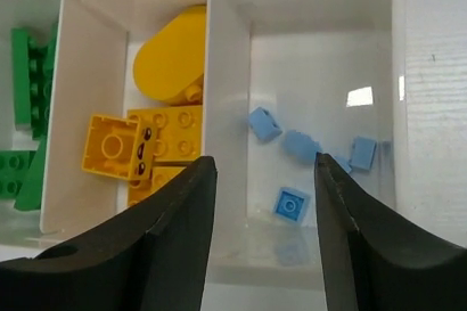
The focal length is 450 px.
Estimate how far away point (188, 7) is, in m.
0.252
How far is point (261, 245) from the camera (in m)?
0.218
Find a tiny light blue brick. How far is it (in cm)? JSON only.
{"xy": [292, 204], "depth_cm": 24.9}
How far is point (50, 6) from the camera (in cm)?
25.8
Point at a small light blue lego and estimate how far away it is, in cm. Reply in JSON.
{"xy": [261, 121], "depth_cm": 24.9}
